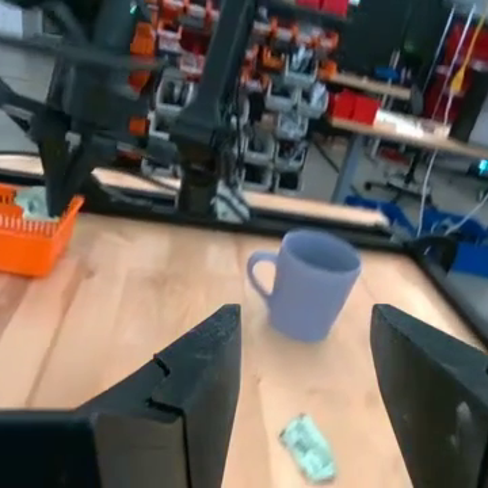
**Is the blue cup too wide for fingers limited to a 23cm opening? Answer yes or no.**
no

**Which lateral direction should the blue cup be displaced in so that it is horizontally centred in the frame, the camera remaining stationary?**
left

